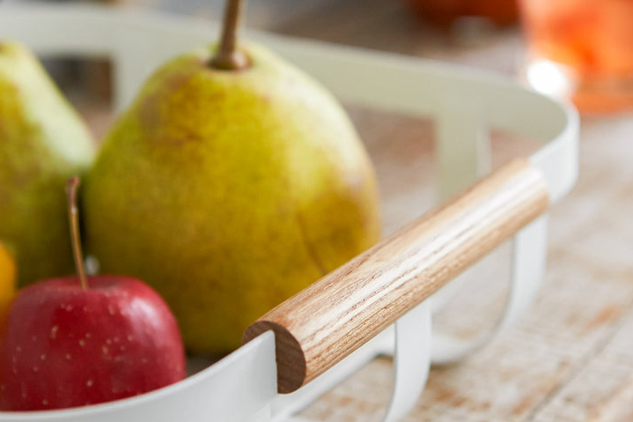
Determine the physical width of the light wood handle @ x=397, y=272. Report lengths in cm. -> 1.7 cm.
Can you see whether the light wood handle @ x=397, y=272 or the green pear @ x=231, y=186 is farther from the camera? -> The green pear.
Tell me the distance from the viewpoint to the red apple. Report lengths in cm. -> 43.4 cm.
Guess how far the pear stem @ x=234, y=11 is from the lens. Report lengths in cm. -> 49.4 cm.
